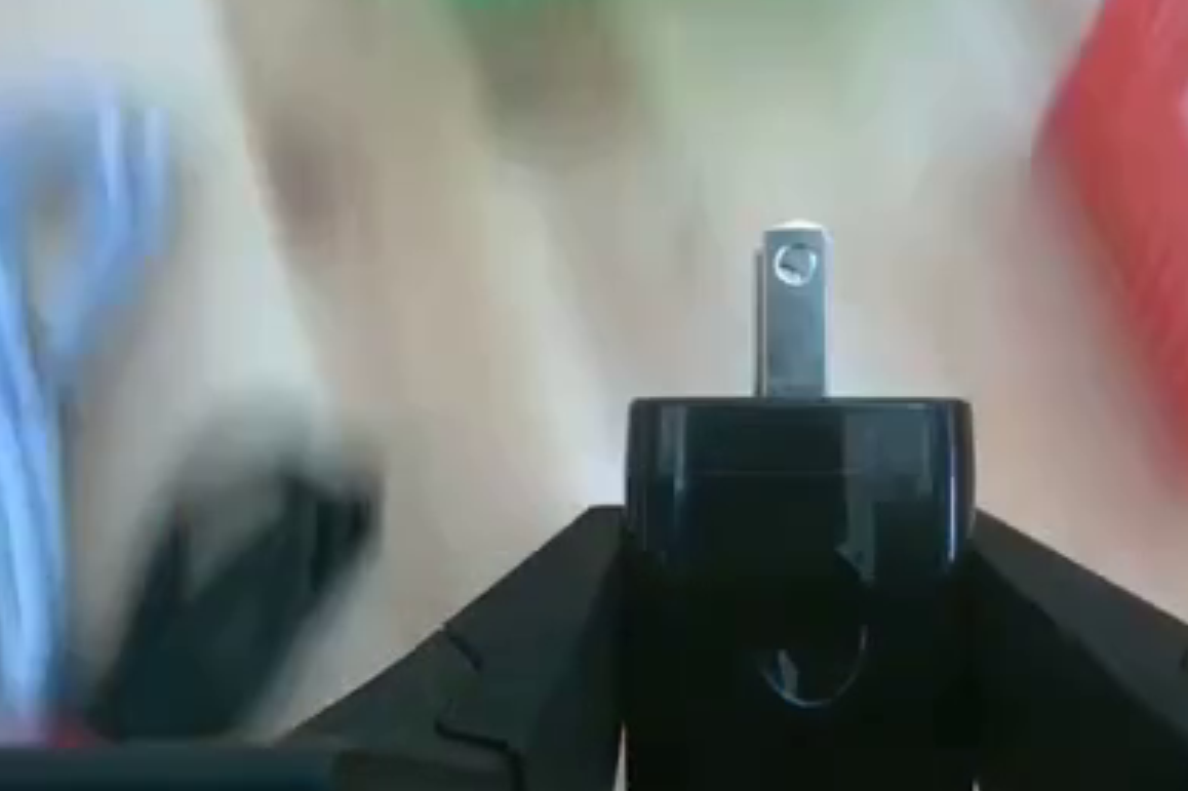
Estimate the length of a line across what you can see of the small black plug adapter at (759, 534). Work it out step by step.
Physical size ≈ 3.2 cm
Opposite edges: (626, 534), (971, 534)
Apparent size = 971 - 626 = 345 px
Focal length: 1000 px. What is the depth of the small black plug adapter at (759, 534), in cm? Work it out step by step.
Depth = focal length · physical size / apparent size = 1000 · 3.2 / 345 = 9.3 cm
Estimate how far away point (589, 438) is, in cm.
18.6
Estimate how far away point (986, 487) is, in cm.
20.2
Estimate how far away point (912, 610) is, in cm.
9.0
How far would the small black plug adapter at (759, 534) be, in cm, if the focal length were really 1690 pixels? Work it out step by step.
Depth = focal length · physical size / apparent size = 1690 · 3.2 / 345 = 15.7 cm
